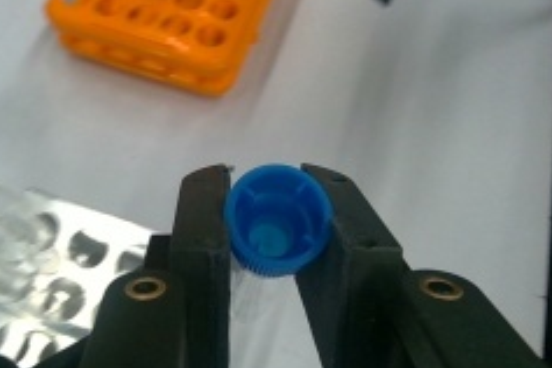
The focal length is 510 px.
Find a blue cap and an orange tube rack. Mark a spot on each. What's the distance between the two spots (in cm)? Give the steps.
Blue cap: pixel (276, 208), depth ≈ 9.3 cm
Orange tube rack: pixel (166, 26), depth ≈ 30.9 cm
Gap in the image plane ≈ 10.5 cm
Depth gap = 30.9 − 9.3 = 21.6 cm
Distance = √(gap in the image plane² + depth gap²) = √(10.5² + 21.6²) = 24.0 cm
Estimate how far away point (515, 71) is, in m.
0.352
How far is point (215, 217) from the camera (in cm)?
8.7
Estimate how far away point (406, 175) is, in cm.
31.6
